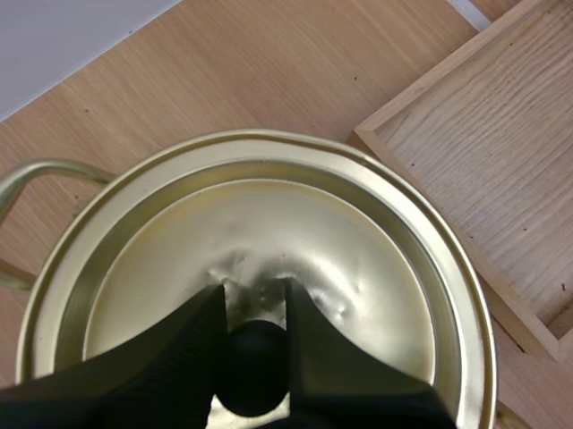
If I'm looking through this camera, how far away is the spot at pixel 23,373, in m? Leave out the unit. 0.122
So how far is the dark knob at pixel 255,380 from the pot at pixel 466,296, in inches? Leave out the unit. 3.3
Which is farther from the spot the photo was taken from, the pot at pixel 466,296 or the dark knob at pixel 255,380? pot
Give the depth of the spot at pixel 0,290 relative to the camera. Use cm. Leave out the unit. 19.8
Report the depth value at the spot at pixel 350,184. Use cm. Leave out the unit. 13.5
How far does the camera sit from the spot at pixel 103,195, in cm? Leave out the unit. 13.1
